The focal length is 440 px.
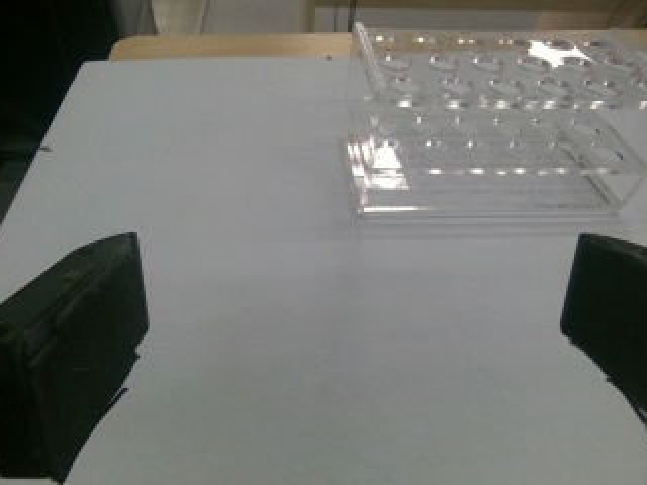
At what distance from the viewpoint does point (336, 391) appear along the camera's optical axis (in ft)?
0.567

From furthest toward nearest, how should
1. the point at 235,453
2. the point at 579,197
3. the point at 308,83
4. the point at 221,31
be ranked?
the point at 221,31 → the point at 308,83 → the point at 579,197 → the point at 235,453

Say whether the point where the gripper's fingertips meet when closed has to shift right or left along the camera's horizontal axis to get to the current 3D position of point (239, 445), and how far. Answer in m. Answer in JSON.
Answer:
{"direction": "left", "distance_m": 0.036}

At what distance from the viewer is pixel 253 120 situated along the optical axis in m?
0.304

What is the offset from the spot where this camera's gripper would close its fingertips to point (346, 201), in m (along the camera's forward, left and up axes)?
(0.141, -0.007, 0.026)

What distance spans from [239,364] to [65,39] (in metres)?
1.300

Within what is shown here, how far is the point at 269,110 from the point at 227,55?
0.464 feet

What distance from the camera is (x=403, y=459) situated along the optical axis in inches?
6.18

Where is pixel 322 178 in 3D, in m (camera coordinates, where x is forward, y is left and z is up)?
(0.265, 0.001, 0.038)

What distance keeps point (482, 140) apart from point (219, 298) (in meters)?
0.151

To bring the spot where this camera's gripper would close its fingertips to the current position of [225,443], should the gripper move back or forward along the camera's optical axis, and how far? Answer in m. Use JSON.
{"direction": "forward", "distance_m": 0.044}

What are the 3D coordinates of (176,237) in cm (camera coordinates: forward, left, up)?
(22.4, 7.6, 0.3)

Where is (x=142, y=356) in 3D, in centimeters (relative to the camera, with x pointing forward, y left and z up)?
(17.6, 7.4, -4.7)

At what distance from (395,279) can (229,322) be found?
0.081 metres

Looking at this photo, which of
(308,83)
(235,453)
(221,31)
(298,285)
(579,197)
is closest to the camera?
(235,453)

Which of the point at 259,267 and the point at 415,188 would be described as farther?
the point at 415,188

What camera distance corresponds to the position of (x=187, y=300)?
0.647ft

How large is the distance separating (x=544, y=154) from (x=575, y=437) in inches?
5.39

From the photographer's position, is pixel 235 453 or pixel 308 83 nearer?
pixel 235 453

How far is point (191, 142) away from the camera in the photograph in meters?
0.282

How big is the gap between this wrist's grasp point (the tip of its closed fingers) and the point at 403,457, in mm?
91

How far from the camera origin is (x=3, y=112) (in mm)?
1142

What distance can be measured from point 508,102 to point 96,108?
268 millimetres

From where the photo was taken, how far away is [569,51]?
0.238 meters

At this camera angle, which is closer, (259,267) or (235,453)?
(235,453)

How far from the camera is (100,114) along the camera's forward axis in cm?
30.0

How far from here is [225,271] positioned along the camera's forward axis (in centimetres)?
21.1
